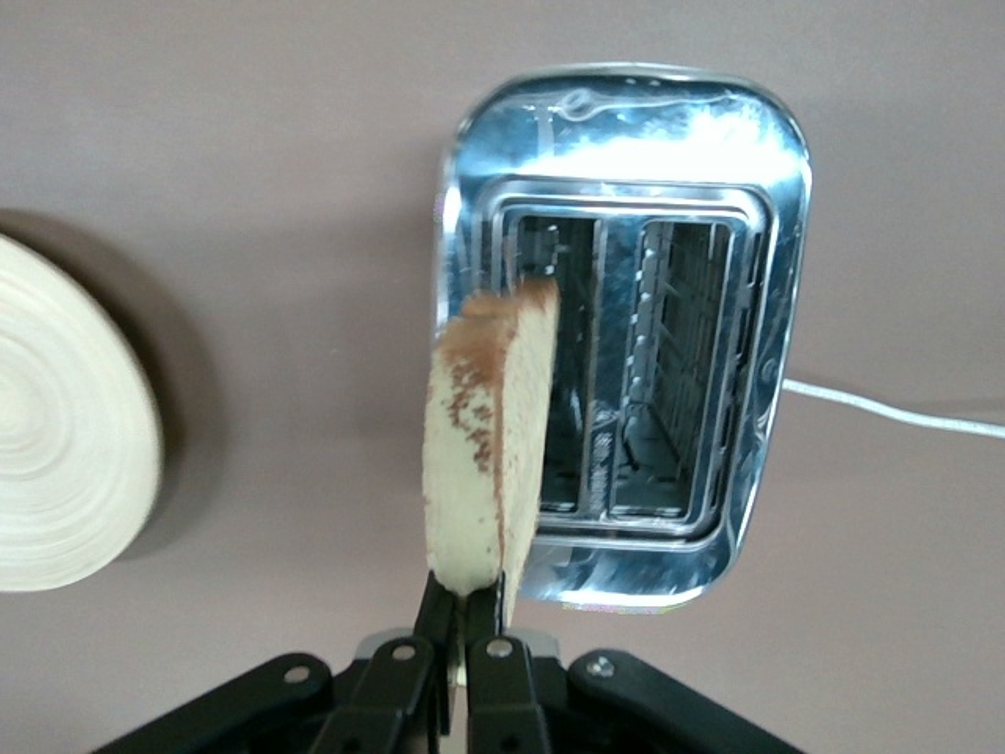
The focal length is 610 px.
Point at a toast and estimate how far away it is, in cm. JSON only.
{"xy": [489, 440], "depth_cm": 14.1}
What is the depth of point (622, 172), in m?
0.238
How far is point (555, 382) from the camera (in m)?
0.291
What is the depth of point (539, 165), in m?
0.238
